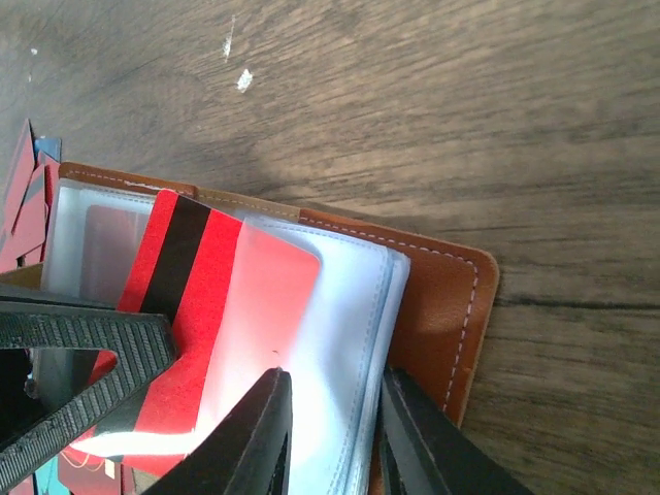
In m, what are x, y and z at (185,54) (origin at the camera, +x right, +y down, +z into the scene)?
(-0.059, -0.079, 0.164)

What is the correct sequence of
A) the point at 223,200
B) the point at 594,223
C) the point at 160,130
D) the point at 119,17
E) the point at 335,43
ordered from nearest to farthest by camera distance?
the point at 594,223 < the point at 335,43 < the point at 223,200 < the point at 160,130 < the point at 119,17

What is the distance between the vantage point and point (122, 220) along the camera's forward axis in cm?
13.3

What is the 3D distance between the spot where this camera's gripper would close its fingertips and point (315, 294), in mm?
24

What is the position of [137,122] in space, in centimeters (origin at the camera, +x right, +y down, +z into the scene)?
(-9.1, -6.0, 19.1)

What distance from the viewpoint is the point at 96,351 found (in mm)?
124

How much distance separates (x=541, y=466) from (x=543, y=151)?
0.06 metres

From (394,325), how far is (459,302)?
1.6 cm

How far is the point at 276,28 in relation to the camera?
5.07 inches

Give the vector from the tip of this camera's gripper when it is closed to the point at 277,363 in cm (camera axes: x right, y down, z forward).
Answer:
(-1.5, -0.4, 0.9)

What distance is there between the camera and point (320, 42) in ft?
0.38

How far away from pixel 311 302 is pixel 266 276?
0.62 inches

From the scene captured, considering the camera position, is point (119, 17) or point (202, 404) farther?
point (119, 17)

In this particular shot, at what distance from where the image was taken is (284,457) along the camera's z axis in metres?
0.09

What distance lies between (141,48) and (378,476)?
20.2 cm

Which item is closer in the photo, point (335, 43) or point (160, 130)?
point (335, 43)

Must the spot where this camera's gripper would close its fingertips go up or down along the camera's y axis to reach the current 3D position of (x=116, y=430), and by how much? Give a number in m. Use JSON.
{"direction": "down", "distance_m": 0.022}

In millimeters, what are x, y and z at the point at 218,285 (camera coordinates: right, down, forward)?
(-32, 11, 117)

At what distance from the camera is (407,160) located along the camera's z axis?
9.9cm

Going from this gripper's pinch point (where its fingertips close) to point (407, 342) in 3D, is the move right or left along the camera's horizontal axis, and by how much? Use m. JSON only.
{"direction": "right", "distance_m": 0.017}

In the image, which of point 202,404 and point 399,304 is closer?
point 399,304

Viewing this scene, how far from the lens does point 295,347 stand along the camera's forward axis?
101 millimetres

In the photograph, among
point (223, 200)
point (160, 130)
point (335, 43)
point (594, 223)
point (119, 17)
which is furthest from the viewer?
point (119, 17)

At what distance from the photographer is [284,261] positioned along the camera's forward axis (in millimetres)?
103

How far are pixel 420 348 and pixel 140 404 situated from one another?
8.8 centimetres

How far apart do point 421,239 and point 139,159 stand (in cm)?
15.1

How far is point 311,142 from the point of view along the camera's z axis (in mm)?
119
